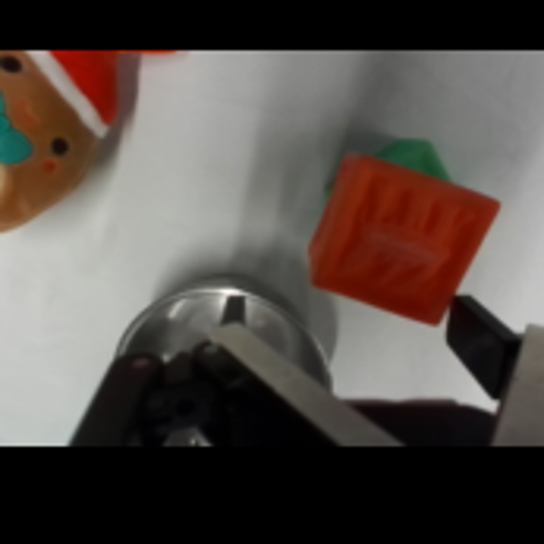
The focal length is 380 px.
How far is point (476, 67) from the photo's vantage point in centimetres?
21.4

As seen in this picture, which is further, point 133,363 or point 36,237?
point 36,237

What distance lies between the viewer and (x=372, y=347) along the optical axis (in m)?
0.275

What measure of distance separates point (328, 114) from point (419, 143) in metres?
0.066

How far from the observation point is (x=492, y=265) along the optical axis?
0.252 m

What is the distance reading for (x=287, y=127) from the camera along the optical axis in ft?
0.750

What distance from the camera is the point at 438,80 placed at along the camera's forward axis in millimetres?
217

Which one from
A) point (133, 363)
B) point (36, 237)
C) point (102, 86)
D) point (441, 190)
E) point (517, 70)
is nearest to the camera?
point (133, 363)

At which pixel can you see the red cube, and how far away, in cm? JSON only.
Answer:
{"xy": [404, 240], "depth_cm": 14.8}

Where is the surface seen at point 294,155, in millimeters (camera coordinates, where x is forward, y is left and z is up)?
(234, -14, 73)

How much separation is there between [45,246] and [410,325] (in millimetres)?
258

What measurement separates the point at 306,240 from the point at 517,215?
0.441 feet

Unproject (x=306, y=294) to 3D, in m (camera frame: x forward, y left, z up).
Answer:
(0.264, -0.024, -0.015)

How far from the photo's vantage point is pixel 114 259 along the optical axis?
262 millimetres

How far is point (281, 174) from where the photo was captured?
0.238 meters

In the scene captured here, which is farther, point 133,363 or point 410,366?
point 410,366

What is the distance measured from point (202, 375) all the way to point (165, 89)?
7.45 inches

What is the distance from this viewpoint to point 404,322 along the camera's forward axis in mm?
268
